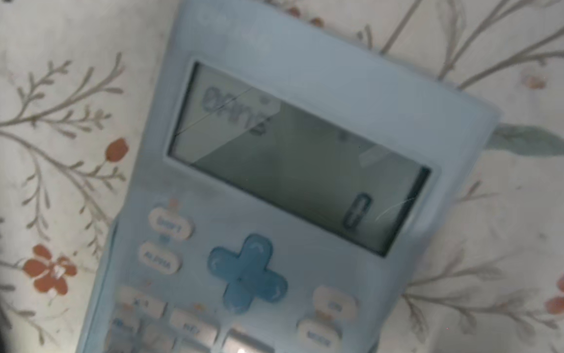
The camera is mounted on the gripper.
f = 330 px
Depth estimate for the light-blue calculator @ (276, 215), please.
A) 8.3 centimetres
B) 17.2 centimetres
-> A
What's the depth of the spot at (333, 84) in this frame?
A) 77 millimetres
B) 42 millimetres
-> A
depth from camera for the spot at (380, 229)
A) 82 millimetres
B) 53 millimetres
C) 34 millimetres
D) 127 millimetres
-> A
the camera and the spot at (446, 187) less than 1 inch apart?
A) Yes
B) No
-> B
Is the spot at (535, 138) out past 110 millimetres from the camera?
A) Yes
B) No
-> B
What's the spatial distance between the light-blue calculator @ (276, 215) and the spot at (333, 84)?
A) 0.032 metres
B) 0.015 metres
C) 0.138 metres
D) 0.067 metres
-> A
